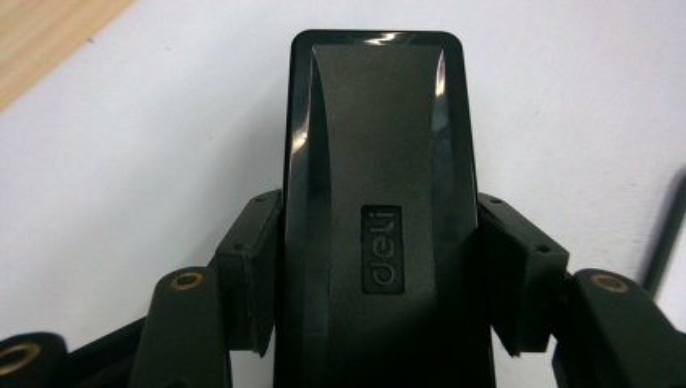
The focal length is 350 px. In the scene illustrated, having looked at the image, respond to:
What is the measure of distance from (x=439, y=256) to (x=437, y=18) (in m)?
0.138

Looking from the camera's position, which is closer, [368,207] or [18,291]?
[368,207]

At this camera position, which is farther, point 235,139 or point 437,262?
point 235,139

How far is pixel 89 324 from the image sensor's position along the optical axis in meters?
0.121

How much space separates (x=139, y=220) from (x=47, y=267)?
3.5 centimetres

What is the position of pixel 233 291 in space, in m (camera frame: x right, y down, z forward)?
(-0.020, 0.018, 0.064)

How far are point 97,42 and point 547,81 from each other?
206 millimetres

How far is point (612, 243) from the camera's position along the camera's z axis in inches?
5.22

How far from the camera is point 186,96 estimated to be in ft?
0.497

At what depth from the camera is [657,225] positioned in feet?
0.439

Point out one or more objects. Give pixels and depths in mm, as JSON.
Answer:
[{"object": "black block eraser", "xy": [381, 162], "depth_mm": 79}]

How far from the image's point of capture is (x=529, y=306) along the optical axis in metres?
0.064

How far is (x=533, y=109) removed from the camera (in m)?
0.152

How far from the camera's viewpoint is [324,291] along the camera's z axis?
7.2 centimetres

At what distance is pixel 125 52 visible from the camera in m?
0.158

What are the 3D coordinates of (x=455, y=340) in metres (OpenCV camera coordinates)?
(0.023, 0.030, 0.070)

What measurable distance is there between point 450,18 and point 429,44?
0.099 meters
